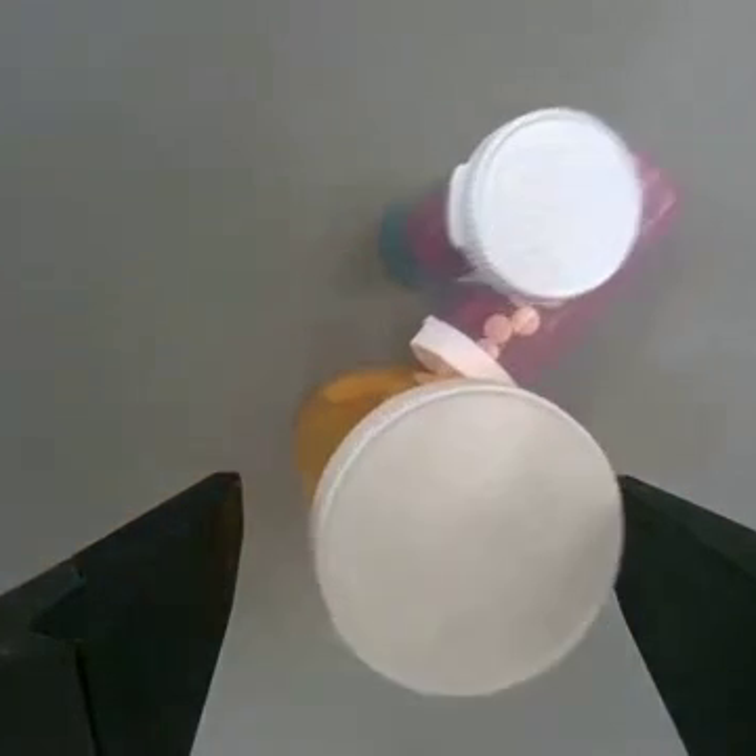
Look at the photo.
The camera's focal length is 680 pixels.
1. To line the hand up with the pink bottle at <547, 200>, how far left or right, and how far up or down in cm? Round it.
It needs 2 cm right and 5 cm up.
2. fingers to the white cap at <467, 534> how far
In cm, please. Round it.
It measures 2 cm.
